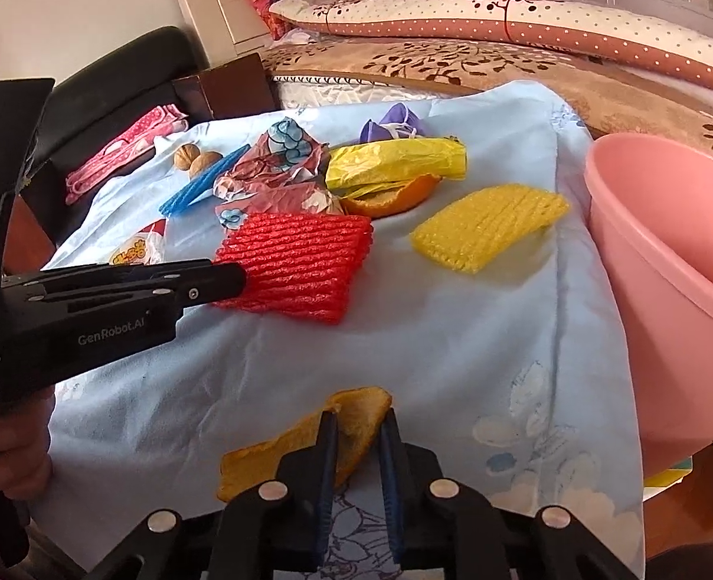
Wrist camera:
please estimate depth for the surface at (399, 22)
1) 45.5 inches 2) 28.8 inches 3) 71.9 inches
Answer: 2
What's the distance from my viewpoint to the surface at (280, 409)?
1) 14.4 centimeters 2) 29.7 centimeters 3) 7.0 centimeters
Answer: 1
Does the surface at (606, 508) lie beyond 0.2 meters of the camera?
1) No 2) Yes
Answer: 1
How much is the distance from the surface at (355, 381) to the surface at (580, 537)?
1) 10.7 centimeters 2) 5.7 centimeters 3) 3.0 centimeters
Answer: 1
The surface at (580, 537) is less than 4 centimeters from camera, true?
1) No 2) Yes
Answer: 1
